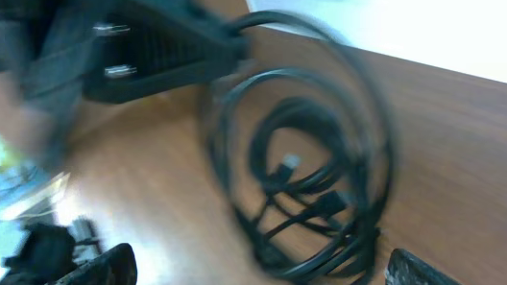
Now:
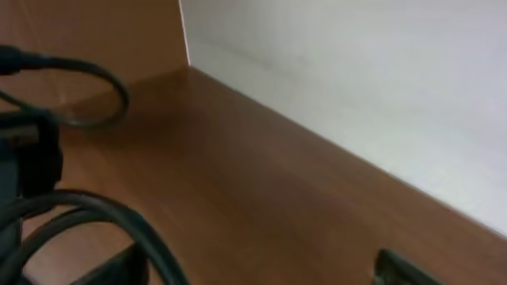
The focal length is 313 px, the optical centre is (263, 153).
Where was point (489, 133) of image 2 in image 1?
out of view
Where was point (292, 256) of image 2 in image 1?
[406, 182]
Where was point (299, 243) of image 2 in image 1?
[410, 169]
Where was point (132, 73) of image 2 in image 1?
hidden
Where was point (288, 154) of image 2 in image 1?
[380, 85]
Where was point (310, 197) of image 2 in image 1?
[414, 123]
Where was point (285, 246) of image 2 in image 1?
[396, 173]
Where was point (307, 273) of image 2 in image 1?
[426, 195]
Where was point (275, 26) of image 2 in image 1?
out of view
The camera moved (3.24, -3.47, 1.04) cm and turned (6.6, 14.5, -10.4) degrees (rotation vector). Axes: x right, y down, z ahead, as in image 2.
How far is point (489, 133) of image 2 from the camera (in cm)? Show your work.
Same point in image 1: out of view, so can't triangulate
Depth by eye ≈ 48.4 cm
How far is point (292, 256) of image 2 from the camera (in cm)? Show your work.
Same point in image 1: (406, 182)
Lens distortion: small
With the camera's turn undone = (406, 182) rotated by (-6.6, -14.5, 10.4) degrees = (311, 233)
Parallax in y = 233 - 256 = -23 px
Pixels from centre = 233 - 153 = 80 px
Depth = (focal length * move down - pixels from centre * move ahead) / parallax = (313 * (-3.47) - 80 * 1.04) / (-23) = (-1086.11 - 83.2) / (-23) = -1169.31 / (-23) = 50.8 cm
